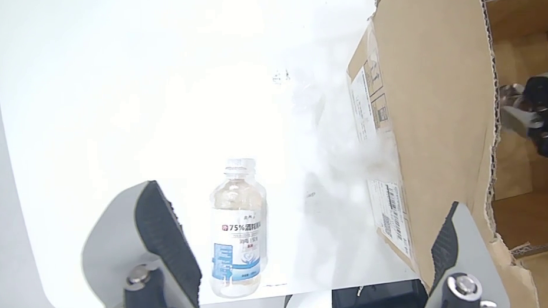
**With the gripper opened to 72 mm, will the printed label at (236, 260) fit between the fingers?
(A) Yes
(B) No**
A

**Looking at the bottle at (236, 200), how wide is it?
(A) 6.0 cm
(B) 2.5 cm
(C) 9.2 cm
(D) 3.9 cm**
A

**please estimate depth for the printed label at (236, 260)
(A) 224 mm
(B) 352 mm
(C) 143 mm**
B

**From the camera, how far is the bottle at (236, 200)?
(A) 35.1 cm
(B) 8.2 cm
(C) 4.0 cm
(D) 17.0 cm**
A

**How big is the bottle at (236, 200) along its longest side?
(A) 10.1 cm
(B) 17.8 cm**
B

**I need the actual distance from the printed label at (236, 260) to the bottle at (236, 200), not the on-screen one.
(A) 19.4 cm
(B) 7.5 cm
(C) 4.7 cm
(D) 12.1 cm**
B

